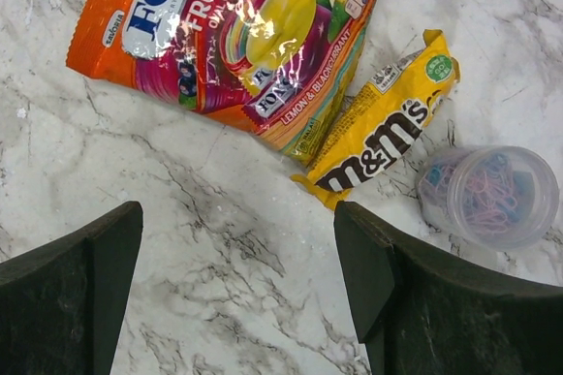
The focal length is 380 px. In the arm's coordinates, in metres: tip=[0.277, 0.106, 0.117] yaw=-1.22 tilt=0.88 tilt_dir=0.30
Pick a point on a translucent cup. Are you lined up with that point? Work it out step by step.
Translucent cup: at (493, 195)
Spot straight below the gripper: (233, 187)
Error right in the image ~ 0.150 m
Error up in the image ~ -0.003 m
Image right, in the arm's axes = (cos(yaw), sin(yaw)) = (cos(-1.22), sin(-1.22)) = (0.344, -0.939)
Image up, in the arm's axes = (-sin(yaw), cos(yaw)) = (0.939, 0.344)
Move = error right * image right + error up * image up = 0.150 * (0.344, -0.939) + (-0.003) * (0.939, 0.344) = (0.049, -0.142) m
Goal = tip + move = (0.277, 0.106) + (0.049, -0.142) = (0.326, -0.036) m
Distance to move = sqrt(0.049**2 + (-0.142)**2) = 0.150 m
Lined up (within 0.02 m)? 0.150 >= 0.02, so no
